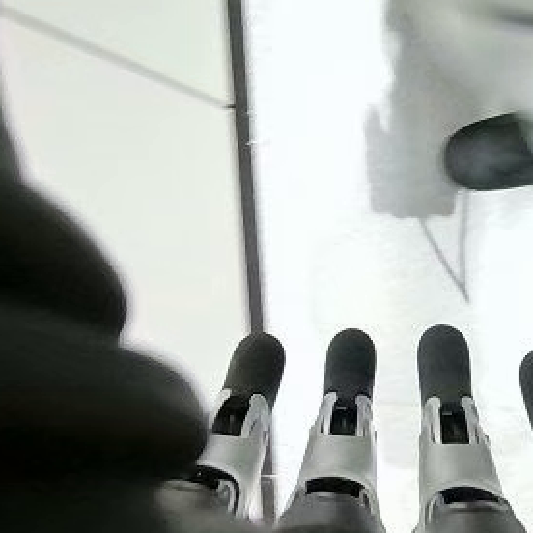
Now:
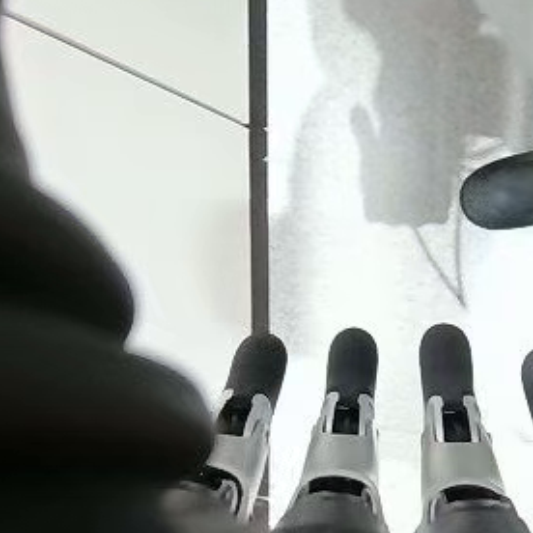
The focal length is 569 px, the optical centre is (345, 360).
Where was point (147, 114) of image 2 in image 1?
[128, 102]
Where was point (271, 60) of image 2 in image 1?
[253, 45]
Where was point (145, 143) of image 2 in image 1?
[127, 131]
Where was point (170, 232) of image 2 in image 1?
[158, 218]
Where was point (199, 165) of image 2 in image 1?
[184, 151]
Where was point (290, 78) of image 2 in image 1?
[273, 62]
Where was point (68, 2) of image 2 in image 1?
out of view
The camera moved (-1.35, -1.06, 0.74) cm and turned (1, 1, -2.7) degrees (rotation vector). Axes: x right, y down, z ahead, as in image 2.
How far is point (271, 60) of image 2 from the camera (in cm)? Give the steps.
In image 1: (253, 45)
Lens distortion: small
Corrected for the turn = (253, 45) rotated by (-1, -1, 2.7) degrees = (258, 53)
Parallax in x = 258 - 271 = -13 px
Pixels from centre = 258 - 345 = -87 px
Depth = (focal length · move right - pixels from centre · move ahead) / parallax = (569 · (-1.35) - (-87) · 0.74) / (-13) = (-768.15 - (-64.38)) / (-13) = -703.77 / (-13) = 54.1 cm
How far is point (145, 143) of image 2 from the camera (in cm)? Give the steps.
In image 1: (127, 131)
Lens distortion: small
Corrected for the turn = (127, 131) rotated by (-1, -1, 2.7) degrees = (128, 131)
Parallax in x = 128 - 145 = -17 px
Pixels from centre = 128 - 345 = -217 px
Depth = (focal length · move right - pixels from centre · move ahead) / parallax = (569 · (-1.35) - (-217) · 0.74) / (-17) = (-768.15 - (-160.58)) / (-17) = -607.57 / (-17) = 35.7 cm
